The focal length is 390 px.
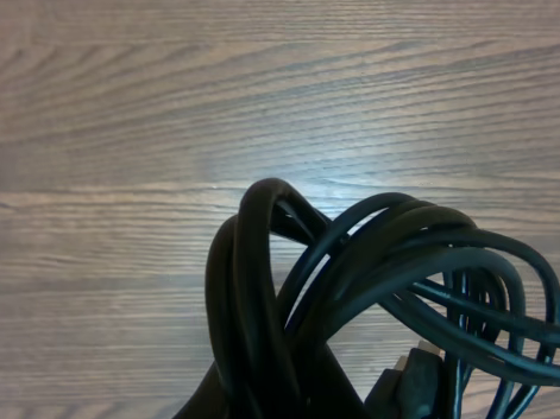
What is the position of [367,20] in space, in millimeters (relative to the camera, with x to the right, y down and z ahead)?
(77, -164, 334)

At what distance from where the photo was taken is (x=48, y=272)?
0.299 metres

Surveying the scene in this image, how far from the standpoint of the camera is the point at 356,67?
1.074 feet

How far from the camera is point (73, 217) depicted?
0.305 meters

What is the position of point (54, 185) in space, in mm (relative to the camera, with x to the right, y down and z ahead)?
(-179, -19, 309)

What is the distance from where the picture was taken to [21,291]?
296mm

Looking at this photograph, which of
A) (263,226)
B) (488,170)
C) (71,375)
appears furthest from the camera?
(488,170)

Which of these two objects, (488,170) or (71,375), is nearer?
(71,375)

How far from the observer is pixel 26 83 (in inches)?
12.64

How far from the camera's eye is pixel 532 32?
1.099ft

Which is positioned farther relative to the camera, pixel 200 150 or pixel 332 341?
pixel 200 150

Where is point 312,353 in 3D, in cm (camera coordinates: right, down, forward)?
(0.6, 2.9, 7.8)

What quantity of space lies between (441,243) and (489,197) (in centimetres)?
24.6

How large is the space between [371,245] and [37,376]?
0.995 ft

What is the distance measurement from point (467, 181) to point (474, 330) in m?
0.224

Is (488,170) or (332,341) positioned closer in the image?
(332,341)

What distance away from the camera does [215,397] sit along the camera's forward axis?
0.061 metres

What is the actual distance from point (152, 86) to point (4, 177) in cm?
13.8

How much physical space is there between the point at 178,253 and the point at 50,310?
0.105 metres

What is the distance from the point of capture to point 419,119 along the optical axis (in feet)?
1.053

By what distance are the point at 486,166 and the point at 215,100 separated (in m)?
0.231

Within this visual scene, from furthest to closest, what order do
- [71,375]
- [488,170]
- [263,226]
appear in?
[488,170] > [71,375] > [263,226]

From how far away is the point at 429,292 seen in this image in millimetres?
110
